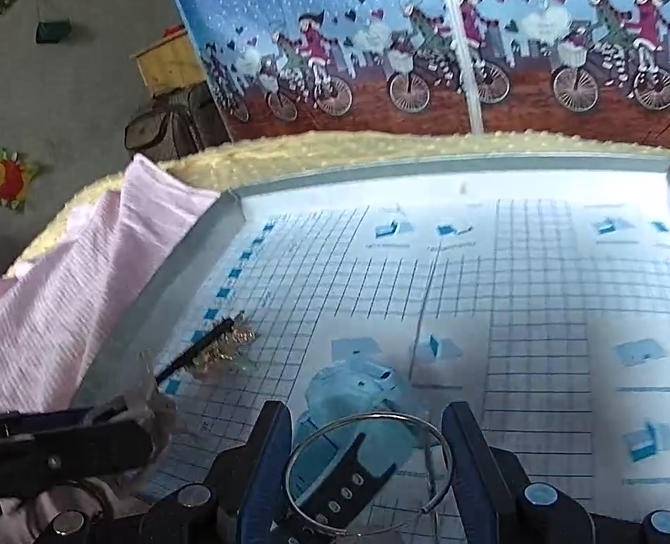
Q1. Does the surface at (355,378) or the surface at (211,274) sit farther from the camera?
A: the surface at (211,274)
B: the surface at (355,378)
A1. A

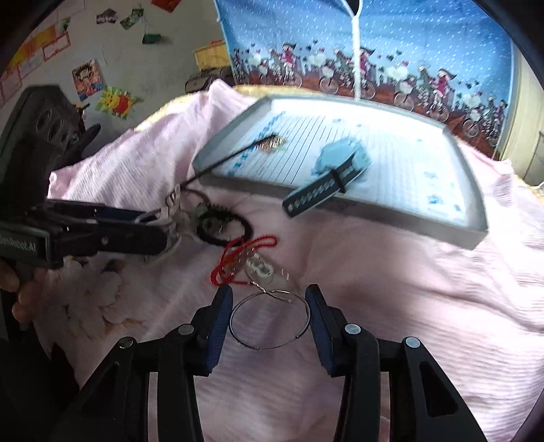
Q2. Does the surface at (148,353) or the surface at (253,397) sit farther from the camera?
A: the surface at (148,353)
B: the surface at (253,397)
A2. B

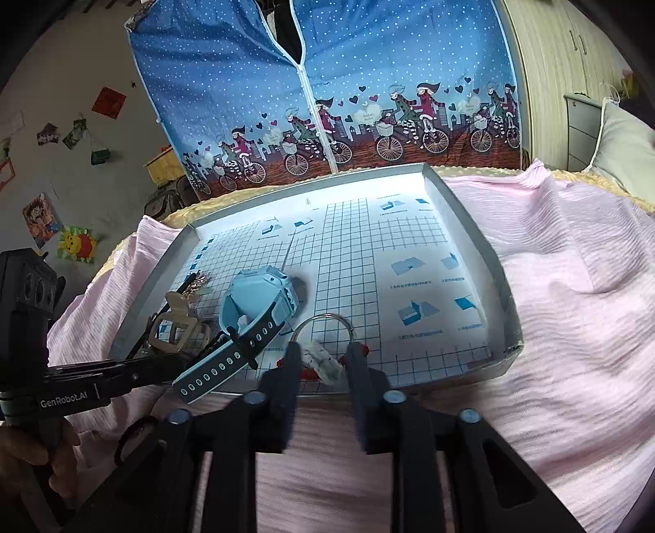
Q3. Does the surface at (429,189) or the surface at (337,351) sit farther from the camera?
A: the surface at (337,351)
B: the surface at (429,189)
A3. B

